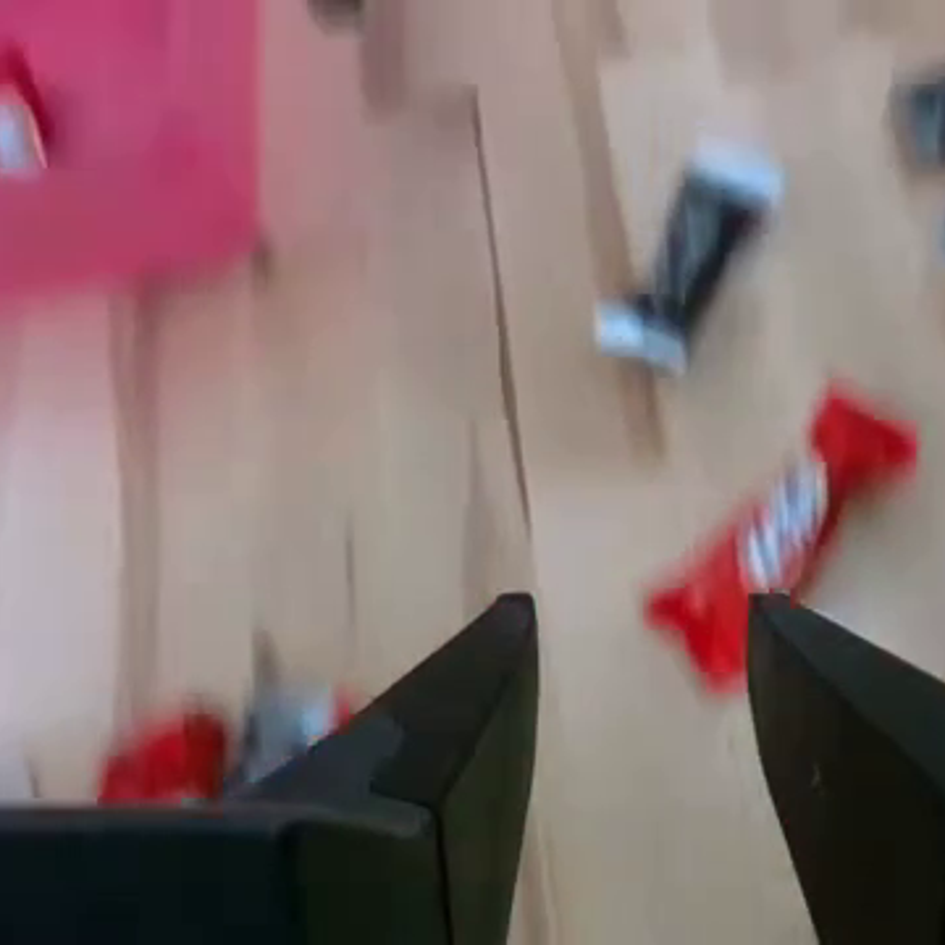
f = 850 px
Are the gripper and the red bar near (786, 526) aligned to within 2.4 centimeters?
no
Along the gripper's pointing direction, how far is the fingertip plane from the red bar near (786, 526) (centimeters)? Round it.
That'd be 11 centimeters.
